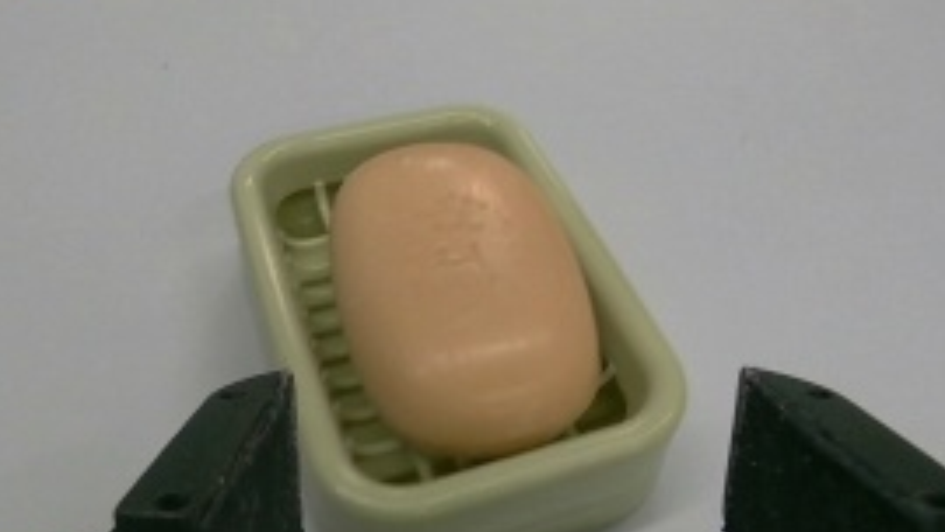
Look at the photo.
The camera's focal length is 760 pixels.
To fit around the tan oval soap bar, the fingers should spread 55 mm.
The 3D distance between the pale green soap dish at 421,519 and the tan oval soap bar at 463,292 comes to 50 mm.
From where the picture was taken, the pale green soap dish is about 147 mm away.
